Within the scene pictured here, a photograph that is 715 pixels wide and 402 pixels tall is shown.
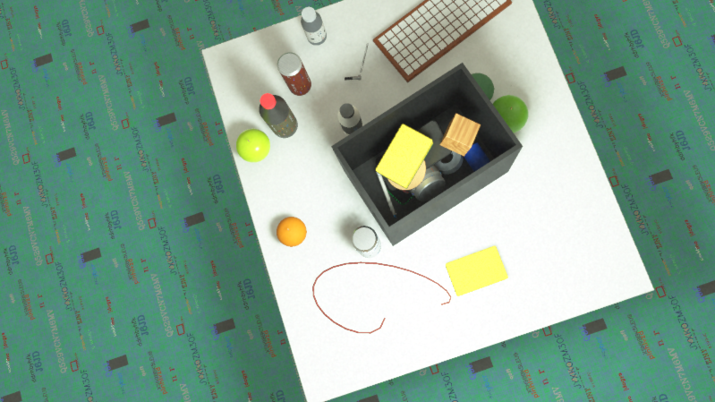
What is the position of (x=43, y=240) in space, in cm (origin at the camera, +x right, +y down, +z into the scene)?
(-102.3, 12.8, 220.0)

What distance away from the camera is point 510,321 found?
1.409 m

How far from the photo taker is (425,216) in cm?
133.1

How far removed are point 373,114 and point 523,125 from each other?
13.07 inches

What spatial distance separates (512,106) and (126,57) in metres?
1.442

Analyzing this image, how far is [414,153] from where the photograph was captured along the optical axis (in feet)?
4.305

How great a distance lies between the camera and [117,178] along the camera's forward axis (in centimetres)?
221.3

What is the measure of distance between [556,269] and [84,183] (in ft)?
5.105

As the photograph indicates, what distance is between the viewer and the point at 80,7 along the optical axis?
233.8 centimetres

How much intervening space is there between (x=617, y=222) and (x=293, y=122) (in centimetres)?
72.8

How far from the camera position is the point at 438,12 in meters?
1.528

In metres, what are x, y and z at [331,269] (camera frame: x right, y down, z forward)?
(-0.056, 0.148, 1.462)

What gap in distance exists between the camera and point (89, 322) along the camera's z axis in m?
2.137

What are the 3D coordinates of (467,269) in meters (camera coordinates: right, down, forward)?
(0.230, 0.142, 1.405)

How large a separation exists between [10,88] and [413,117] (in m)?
1.603

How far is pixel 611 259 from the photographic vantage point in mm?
1412

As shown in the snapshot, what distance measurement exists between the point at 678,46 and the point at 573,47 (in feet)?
1.068

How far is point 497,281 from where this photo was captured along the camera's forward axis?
1.396 meters
